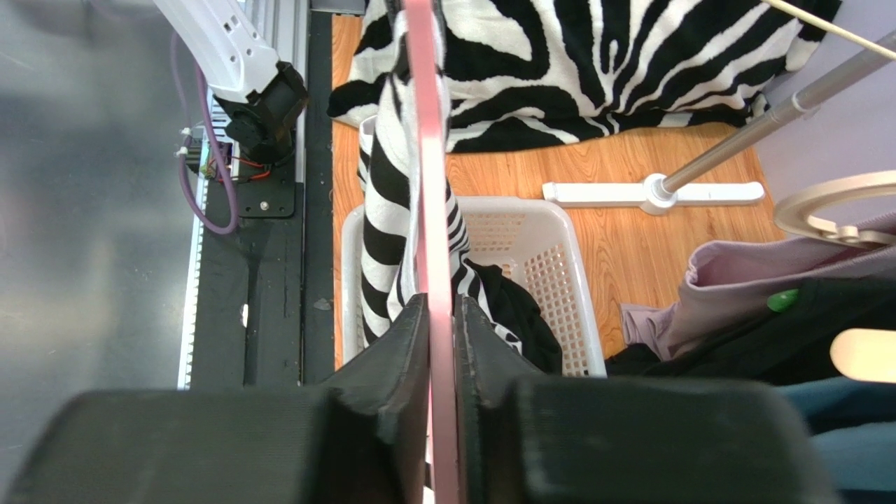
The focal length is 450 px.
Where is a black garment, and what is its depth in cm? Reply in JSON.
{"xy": [514, 309], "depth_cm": 53.5}
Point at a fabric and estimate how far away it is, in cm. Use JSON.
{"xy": [570, 72], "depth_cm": 59.8}
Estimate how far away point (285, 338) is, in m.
0.53
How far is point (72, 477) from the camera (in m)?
0.03
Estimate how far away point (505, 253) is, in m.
0.60
